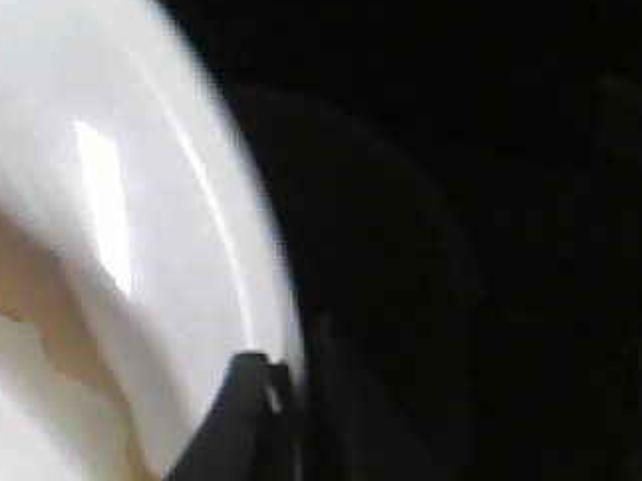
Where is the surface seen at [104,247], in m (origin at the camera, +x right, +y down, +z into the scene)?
(-0.029, 0.001, 0.131)

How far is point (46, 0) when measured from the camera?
12.1 cm

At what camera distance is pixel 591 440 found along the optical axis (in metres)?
0.204

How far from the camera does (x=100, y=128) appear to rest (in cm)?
12.6

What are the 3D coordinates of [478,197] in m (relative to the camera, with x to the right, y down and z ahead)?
(0.034, -0.009, 0.214)

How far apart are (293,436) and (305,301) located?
0.121m

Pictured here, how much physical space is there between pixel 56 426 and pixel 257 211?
0.129ft

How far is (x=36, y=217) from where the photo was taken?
134 millimetres

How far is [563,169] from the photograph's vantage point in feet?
0.689

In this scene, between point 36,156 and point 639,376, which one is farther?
point 639,376

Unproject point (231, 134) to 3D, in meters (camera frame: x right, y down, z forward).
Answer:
(-0.011, -0.013, 0.117)

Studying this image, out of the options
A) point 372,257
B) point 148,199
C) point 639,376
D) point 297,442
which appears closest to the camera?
point 297,442

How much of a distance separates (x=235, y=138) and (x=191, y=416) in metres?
0.037

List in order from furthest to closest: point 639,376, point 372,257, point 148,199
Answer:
point 372,257 > point 639,376 > point 148,199

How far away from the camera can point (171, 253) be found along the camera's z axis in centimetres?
12.5

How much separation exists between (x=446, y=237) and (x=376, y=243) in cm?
1.5

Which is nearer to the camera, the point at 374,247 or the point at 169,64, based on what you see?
the point at 169,64

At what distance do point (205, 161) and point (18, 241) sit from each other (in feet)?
0.113

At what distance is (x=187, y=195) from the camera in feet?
0.398

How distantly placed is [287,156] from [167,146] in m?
0.103

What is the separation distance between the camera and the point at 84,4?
120mm

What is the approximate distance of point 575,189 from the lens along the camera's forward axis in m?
0.209
